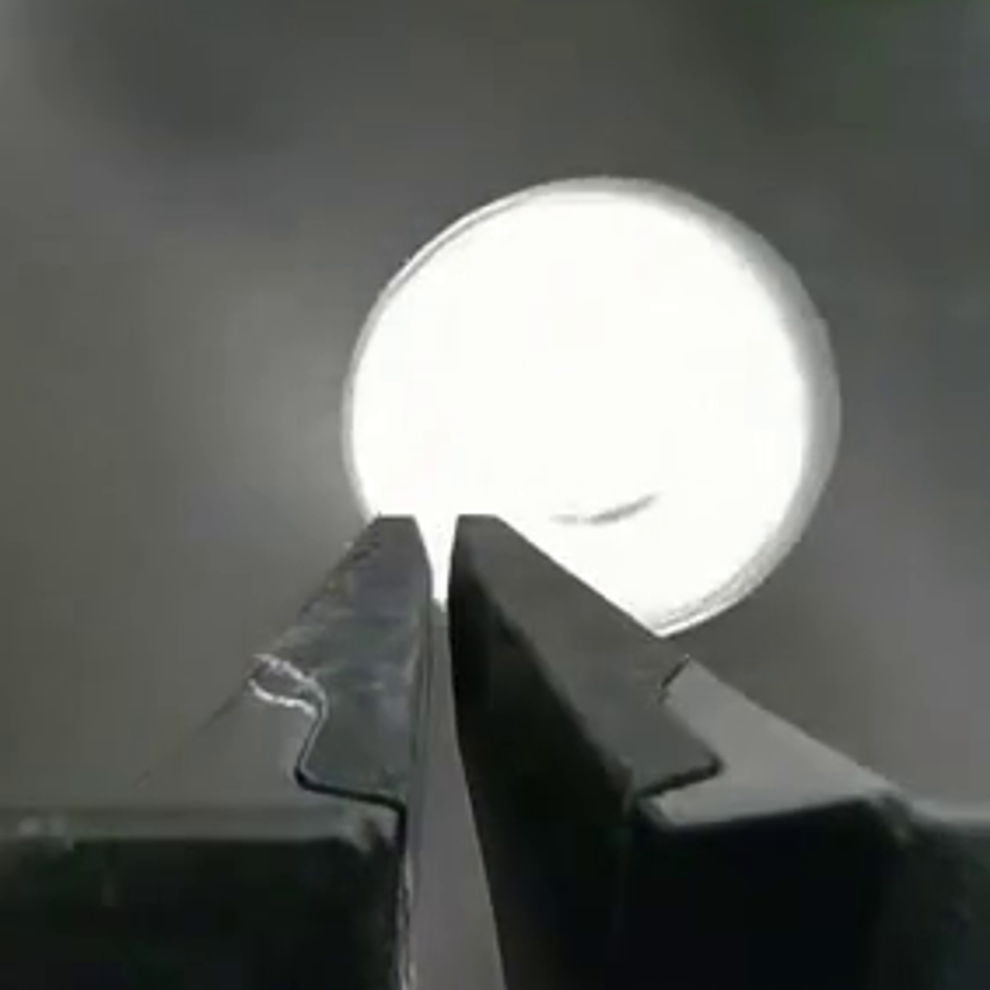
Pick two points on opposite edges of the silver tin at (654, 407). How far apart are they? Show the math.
Physical size ≈ 10.2 cm
Endpoints: (353, 361), (837, 436)
Apparent size = sqrt((837 - 353)^2 + (436 - 361)^2) = 490 px
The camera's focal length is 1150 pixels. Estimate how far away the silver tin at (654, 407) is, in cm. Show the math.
Depth = focal length * physical size / apparent size = 1150 * 10.2 / 490 = 23.9 cm
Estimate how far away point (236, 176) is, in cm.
26.9
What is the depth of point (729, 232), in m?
0.243
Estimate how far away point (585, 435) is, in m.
0.239
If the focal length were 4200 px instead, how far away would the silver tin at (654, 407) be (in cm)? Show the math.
Depth = focal length * physical size / apparent size = 4200 * 10.2 / 490 = 87.4 cm
